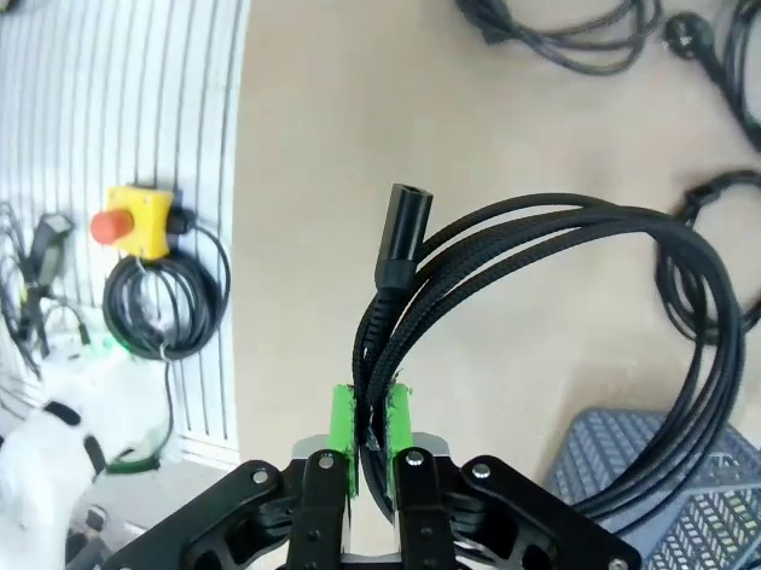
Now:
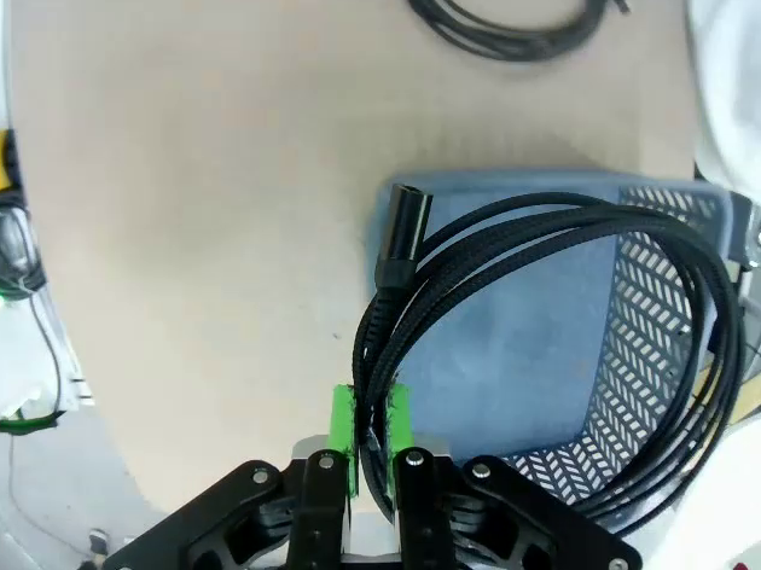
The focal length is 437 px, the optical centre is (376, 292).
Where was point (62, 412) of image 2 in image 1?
[161, 457]
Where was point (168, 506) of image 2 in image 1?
out of view
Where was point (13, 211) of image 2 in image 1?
[162, 274]
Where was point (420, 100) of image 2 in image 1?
[630, 356]
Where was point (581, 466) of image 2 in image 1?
out of view
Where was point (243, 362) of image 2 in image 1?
hidden
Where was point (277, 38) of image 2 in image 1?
[547, 278]
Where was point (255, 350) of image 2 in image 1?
hidden
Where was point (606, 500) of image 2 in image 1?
on the gripper
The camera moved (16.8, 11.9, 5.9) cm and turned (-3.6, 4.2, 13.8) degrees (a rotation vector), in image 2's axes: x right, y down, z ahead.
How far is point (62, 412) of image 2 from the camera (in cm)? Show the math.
Match in image 1: (161, 457)
Lens distortion: too large to triangulate
Depth ≈ 52.6 cm
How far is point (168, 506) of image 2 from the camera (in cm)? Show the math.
Match in image 1: out of view, so can't triangulate
Depth ≈ 43.6 cm
